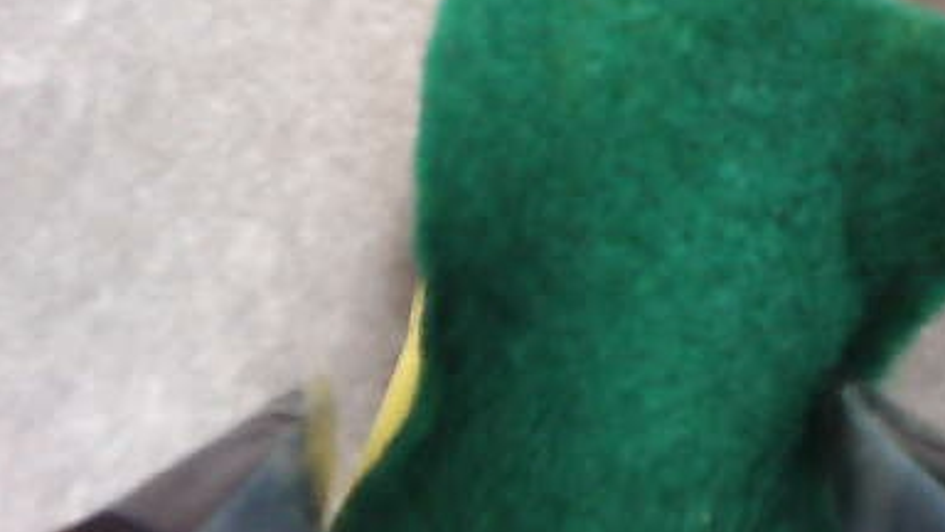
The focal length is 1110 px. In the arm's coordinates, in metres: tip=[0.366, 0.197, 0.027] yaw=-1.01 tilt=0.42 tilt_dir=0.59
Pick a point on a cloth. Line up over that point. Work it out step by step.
Cloth: at (690, 348)
Going straight down, the gripper lands at: (584, 408)
Offset right in the image ≈ 0.010 m
Offset up in the image ≈ 0.009 m
Image right, in the arm's axes = (cos(yaw), sin(yaw)) = (cos(-1.01), sin(-1.01)) = (0.532, -0.847)
Image up, in the arm's axes = (-sin(yaw), cos(yaw)) = (0.847, 0.532)
Move = offset right · image right + offset up · image up = 0.010 · (0.532, -0.847) + 0.009 · (0.847, 0.532) = (0.013, -0.004) m
Goal = tip + move = (0.366, 0.197) + (0.013, -0.004) = (0.379, 0.193) m
Distance to move = √(0.013² + (-0.004)²) = 0.014 m
Lined up before the move (within 0.02 m)? 0.014 < 0.02, so yes
